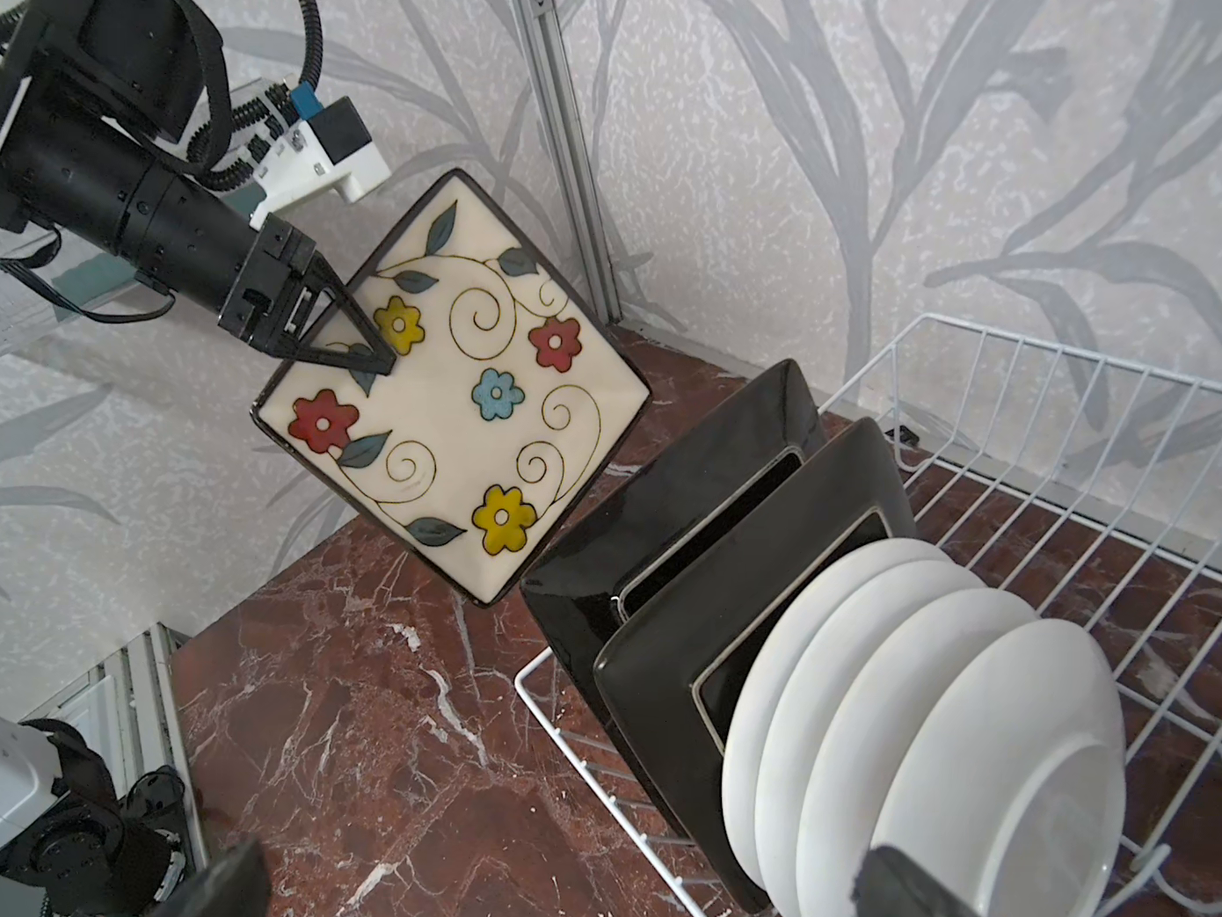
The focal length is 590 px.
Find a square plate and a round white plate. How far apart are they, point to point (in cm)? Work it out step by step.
Square plate: at (466, 445), depth ≈ 43.7 cm
Round white plate: at (918, 661), depth ≈ 25.9 cm
Difference in the image plane ≈ 25.0 cm
Depth difference = 43.7 - 25.9 = 17.8 cm
Total distance = sqrt(difference in the image plane^2 + depth difference^2) = sqrt(25.0^2 + 17.8^2) = 30.7 cm
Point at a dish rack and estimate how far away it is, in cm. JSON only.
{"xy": [1081, 463], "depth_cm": 49.3}
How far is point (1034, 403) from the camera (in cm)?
49.8
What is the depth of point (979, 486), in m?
0.516
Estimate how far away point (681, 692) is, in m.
0.277
